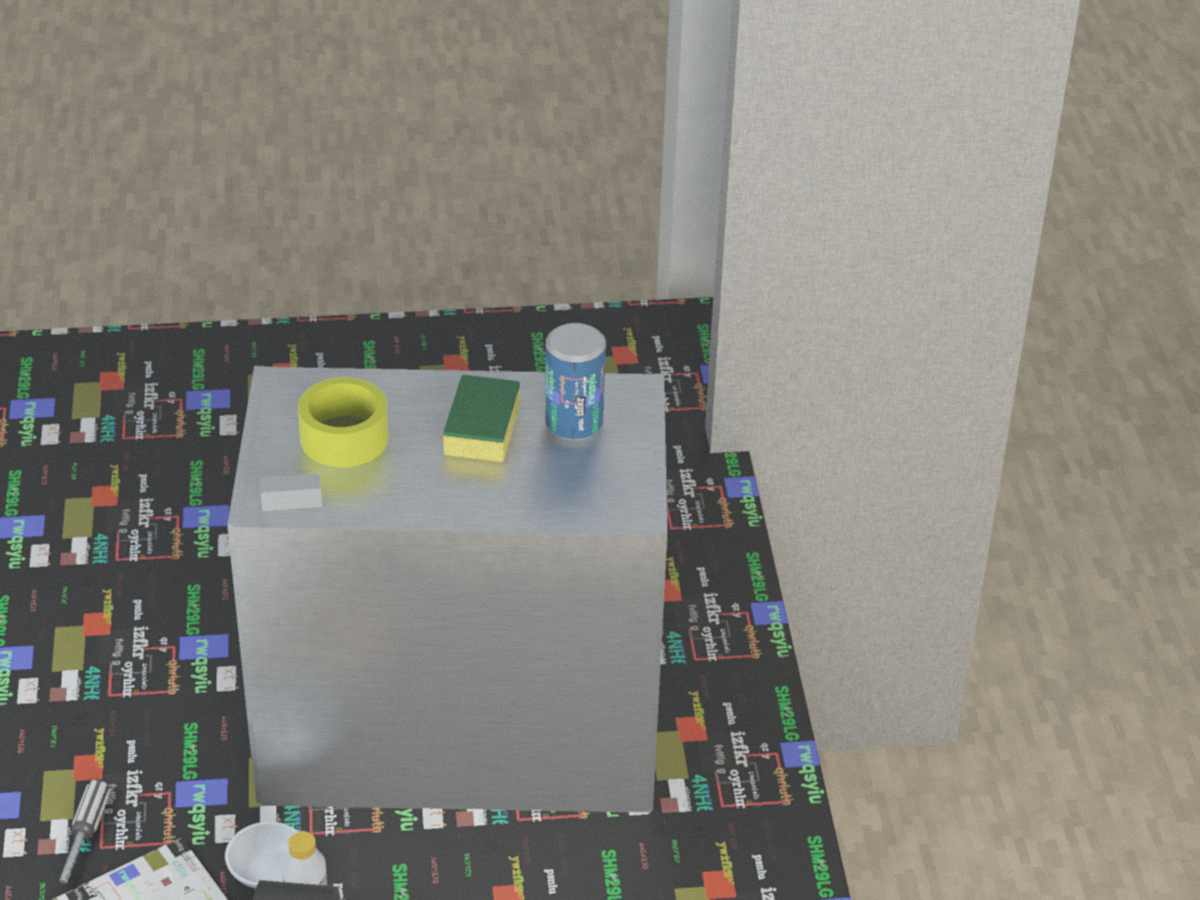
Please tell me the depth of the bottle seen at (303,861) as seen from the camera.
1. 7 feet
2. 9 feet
2.
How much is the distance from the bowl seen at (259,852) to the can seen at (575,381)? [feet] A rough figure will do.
2 feet
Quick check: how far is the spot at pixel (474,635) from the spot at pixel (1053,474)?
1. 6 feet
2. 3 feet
1.
